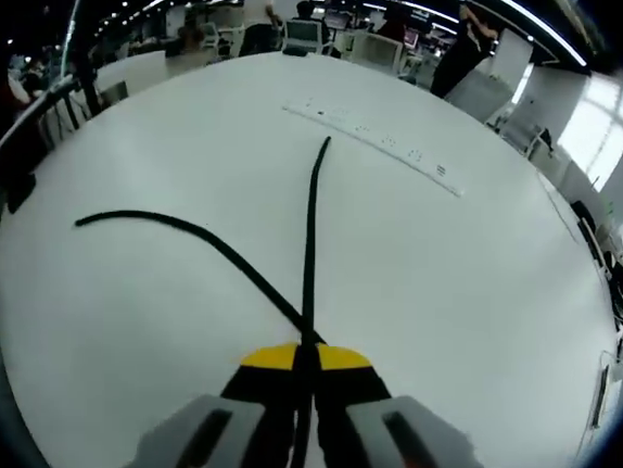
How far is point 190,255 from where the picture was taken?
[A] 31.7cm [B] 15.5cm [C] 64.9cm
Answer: B
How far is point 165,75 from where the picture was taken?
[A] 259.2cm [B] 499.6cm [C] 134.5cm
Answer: C
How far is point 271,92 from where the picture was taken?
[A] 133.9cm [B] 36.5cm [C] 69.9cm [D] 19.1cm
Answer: B
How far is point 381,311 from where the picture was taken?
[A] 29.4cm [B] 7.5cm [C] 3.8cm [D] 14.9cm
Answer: D
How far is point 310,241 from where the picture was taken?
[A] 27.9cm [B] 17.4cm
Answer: B
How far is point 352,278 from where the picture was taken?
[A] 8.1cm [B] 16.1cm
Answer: B
